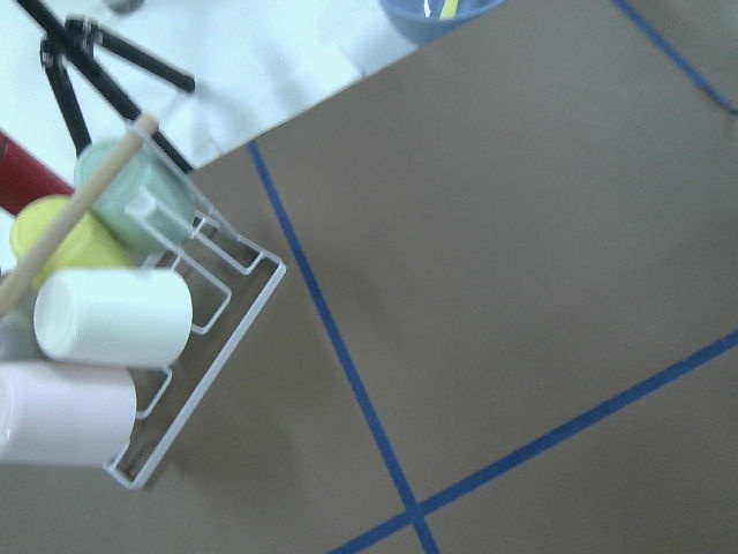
Question: For my depth test, please say which of the spot at pixel [453, 99] and the spot at pixel [313, 521] is the farther object.
Answer: the spot at pixel [453, 99]

Question: the spot at pixel [656, 500] further from lens than the spot at pixel [525, 218]
(Y/N)
Answer: N

Question: what's the real distance the spot at pixel [439, 496] to the spot at pixel [453, 99]
Roughly is fine.
Answer: 37cm

Question: Based on this photo, what's the distance between the spot at pixel [656, 500] and the spot at pixel [291, 200]? Roughly is fine.
Answer: 40cm

Question: Answer this for the image: the spot at pixel [439, 496] closer to the camera than the spot at pixel [291, 200]? (Y/N)
Answer: Y

Question: How far away from the viewer does the spot at pixel [99, 336] sit? Roughly is fine.
Answer: 35cm

